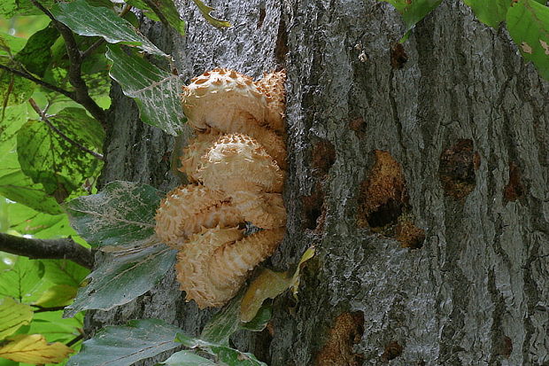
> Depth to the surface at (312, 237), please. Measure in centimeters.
Estimated at 63.1 cm.
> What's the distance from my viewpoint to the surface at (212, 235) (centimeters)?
That's 63.4 cm.
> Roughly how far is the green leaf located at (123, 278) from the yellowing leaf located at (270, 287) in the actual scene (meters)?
About 0.127 m.
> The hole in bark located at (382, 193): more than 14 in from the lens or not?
yes
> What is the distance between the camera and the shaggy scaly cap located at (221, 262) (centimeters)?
That's 63.4 cm.
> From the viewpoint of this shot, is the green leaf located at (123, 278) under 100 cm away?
yes
